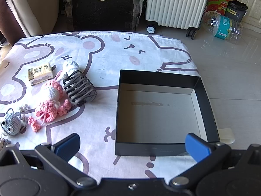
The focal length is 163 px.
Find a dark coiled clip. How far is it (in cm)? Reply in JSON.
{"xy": [79, 86], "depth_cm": 36.0}
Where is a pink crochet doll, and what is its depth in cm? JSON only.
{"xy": [50, 103], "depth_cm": 31.6}
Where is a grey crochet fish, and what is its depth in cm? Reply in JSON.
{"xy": [11, 123], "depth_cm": 28.1}
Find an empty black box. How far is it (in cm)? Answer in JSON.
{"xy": [159, 78], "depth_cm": 38.4}
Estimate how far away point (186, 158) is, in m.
0.31
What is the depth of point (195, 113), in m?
0.39
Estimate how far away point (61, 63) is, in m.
0.47
